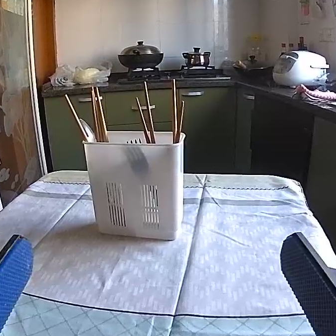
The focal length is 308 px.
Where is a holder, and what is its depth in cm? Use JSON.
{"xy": [136, 188], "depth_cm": 44.0}
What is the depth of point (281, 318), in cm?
29.2
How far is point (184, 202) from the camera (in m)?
0.58
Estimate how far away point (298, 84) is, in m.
1.53
